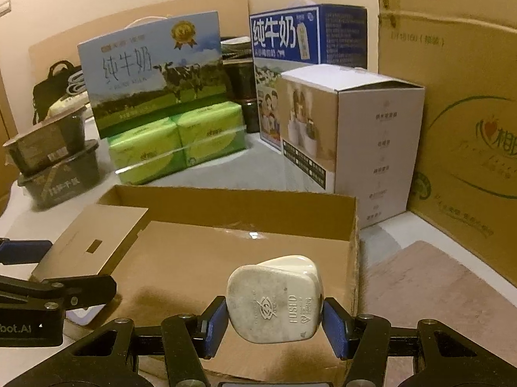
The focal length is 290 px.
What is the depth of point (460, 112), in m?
0.256
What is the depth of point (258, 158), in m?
0.545
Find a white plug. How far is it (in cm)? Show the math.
Pixel: (274, 298)
Edge pixels: (270, 259), (279, 342)
Size in pixels = sqrt((279 - 270)^2 + (342 - 259)^2) = 83 px
Real size ≈ 4.0 cm
Depth = focal length * real size / size in pixels = 290 * 4.0 / 83 = 14.0 cm
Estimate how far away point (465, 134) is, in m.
0.262
